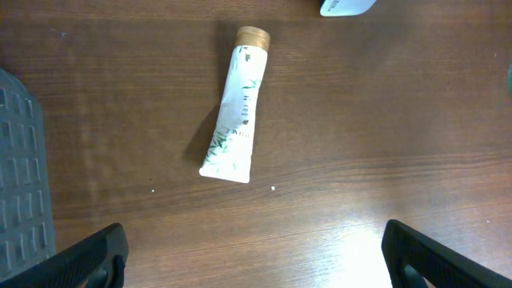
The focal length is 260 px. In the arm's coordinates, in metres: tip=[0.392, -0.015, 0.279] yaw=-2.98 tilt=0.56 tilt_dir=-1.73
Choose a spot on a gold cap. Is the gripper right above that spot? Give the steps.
Gold cap: pixel (251, 36)
Spot straight below the gripper: (216, 182)
Offset right in the picture: about 0.039 m
Offset up in the picture: about 0.198 m
Picture right, in the arm's axes = (cos(yaw), sin(yaw)) = (cos(-2.98), sin(-2.98)) = (-0.987, -0.161)
Picture up, in the arm's axes = (-sin(yaw), cos(yaw)) = (0.161, -0.987)
Move = offset right * picture right + offset up * picture up = 0.039 * (-0.987, -0.161) + 0.198 * (0.161, -0.987) = (-0.007, -0.202) m
Target = tip + move = (0.392, -0.015) + (-0.007, -0.202) = (0.385, -0.217) m
Length of the move = sqrt((-0.007)^2 + (-0.202)^2) = 0.202 m
Lined up (within 0.02 m)? 0.202 >= 0.02, so no
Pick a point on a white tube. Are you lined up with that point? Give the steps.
White tube: pixel (226, 165)
Spot straight below the gripper: (216, 182)
Offset right in the picture: about 0.011 m
Offset up in the picture: about 0.025 m
Picture right, in the arm's axes = (cos(yaw), sin(yaw)) = (cos(-2.98), sin(-2.98)) = (-0.987, -0.161)
Picture up, in the arm's axes = (-sin(yaw), cos(yaw)) = (0.161, -0.987)
Move = offset right * picture right + offset up * picture up = 0.011 * (-0.987, -0.161) + 0.025 * (0.161, -0.987) = (-0.007, -0.026) m
Target = tip + move = (0.392, -0.015) + (-0.007, -0.026) = (0.385, -0.041) m
Length of the move = sqrt((-0.007)^2 + (-0.026)^2) = 0.027 m
Lined up (within 0.02 m)? 0.027 >= 0.02, so no
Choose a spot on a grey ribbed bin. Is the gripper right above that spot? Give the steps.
Grey ribbed bin: pixel (27, 234)
Spot straight below the gripper: (216, 182)
Offset right in the picture: about -0.190 m
Offset up in the picture: about -0.046 m
Picture right, in the arm's axes = (cos(yaw), sin(yaw)) = (cos(-2.98), sin(-2.98)) = (-0.987, -0.161)
Picture up, in the arm's axes = (-sin(yaw), cos(yaw)) = (0.161, -0.987)
Move = offset right * picture right + offset up * picture up = -0.190 * (-0.987, -0.161) + (-0.046) * (0.161, -0.987) = (0.180, 0.076) m
Target = tip + move = (0.392, -0.015) + (0.180, 0.076) = (0.572, 0.061) m
Length of the move = sqrt(0.180^2 + 0.076^2) = 0.195 m
Lined up (within 0.02 m)? 0.195 >= 0.02, so no
